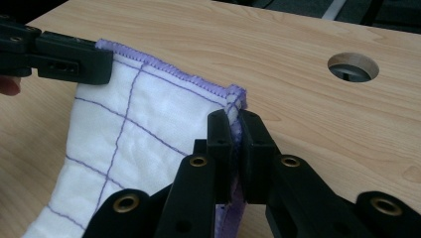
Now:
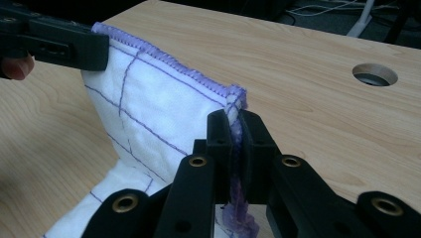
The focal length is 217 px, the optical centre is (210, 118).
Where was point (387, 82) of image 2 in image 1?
[367, 74]
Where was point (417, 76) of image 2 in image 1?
[400, 67]
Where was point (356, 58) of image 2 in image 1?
[333, 46]
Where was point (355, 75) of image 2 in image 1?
[331, 68]
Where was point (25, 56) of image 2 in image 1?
moved
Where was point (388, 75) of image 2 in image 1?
[368, 66]
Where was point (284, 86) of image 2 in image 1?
[248, 88]
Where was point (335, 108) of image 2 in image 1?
[307, 115]
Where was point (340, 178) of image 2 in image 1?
hidden
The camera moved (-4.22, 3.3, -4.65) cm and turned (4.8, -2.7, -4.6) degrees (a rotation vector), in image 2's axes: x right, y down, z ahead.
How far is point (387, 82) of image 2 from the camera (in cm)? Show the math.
Same point in image 1: (367, 74)
Lens distortion: small
Corrected for the turn = (367, 74) rotated by (-4.8, 2.7, 4.6) degrees = (384, 105)
Parallax in y = 105 - 82 = 23 px
Pixels from centre = 105 - 118 = -13 px
Depth = (focal length × move down - pixels from centre × move ahead) / parallax = (217 × 3.3 - (-13) × (-4.65)) / 23 = (716.1 - 60.45) / 23 = 655.65 / 23 = 28.5 cm
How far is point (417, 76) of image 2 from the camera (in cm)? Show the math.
Same point in image 1: (400, 67)
Lens distortion: small
Corrected for the turn = (400, 67) rotated by (-4.8, 2.7, 4.6) degrees = (419, 100)
Parallax in y = 100 - 76 = 24 px
Pixels from centre = 100 - 118 = -18 px
Depth = (focal length × move down - pixels from centre × move ahead) / parallax = (217 × 3.3 - (-18) × (-4.65)) / 24 = (716.1 - 83.7) / 24 = 632.4 / 24 = 26.3 cm
